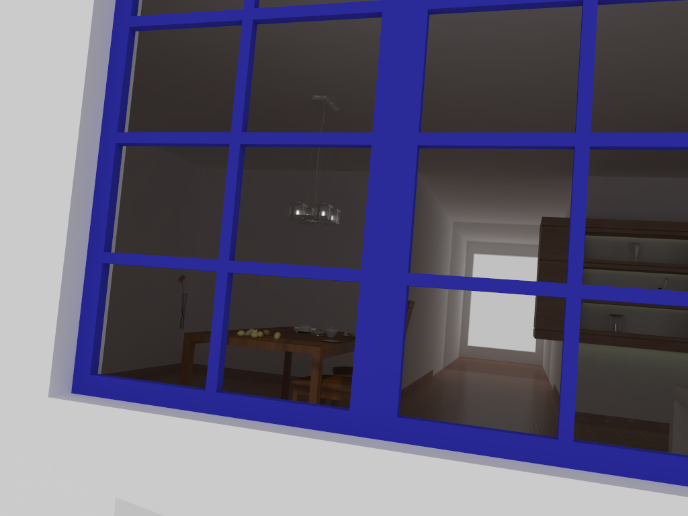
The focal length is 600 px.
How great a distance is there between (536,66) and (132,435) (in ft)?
10.1

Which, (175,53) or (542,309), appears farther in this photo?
(542,309)

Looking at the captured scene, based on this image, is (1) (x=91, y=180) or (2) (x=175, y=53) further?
(2) (x=175, y=53)

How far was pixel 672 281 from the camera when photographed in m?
5.78

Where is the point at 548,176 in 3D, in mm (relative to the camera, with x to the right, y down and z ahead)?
(2163, -863, 6298)

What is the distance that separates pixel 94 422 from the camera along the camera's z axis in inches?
59.4

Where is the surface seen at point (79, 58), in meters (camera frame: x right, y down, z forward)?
(-0.72, -0.54, 1.62)

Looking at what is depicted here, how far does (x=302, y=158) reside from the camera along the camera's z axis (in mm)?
6443

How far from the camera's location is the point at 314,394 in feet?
11.3

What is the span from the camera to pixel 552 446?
4.20ft

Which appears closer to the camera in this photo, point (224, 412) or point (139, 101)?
point (224, 412)

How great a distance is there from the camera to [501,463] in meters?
1.27

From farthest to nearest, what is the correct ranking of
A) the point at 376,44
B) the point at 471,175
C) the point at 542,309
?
the point at 471,175, the point at 542,309, the point at 376,44

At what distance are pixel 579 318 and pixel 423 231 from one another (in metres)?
5.99

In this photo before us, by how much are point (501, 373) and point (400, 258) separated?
9.26 meters

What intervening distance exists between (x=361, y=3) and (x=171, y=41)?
2476 mm

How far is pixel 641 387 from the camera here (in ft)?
19.1

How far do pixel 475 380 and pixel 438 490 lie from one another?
306 inches

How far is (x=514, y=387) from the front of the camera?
27.3 ft

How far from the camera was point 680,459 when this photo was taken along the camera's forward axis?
1.21 metres

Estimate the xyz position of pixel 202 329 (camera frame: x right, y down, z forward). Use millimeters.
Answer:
(-1715, 868, 7226)

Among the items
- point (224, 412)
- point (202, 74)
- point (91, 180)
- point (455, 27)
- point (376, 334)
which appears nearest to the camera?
point (376, 334)

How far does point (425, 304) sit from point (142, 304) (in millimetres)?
3504
